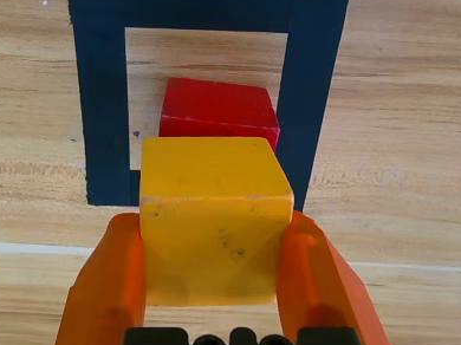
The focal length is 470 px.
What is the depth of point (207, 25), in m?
0.175
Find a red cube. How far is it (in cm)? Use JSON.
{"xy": [199, 108], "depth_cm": 16.2}
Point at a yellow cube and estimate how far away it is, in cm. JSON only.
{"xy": [215, 194], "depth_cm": 12.4}
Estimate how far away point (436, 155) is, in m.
0.201
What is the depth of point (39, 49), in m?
0.182
